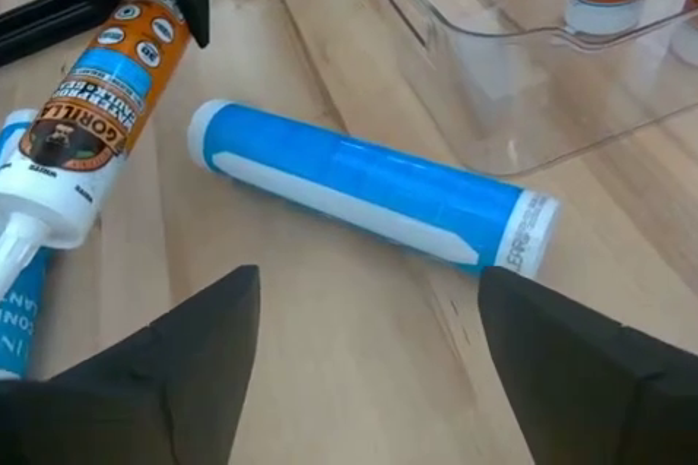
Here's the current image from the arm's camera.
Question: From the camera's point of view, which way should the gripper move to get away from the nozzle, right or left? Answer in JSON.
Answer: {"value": "right"}

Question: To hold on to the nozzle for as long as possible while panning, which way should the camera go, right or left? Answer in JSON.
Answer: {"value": "left"}

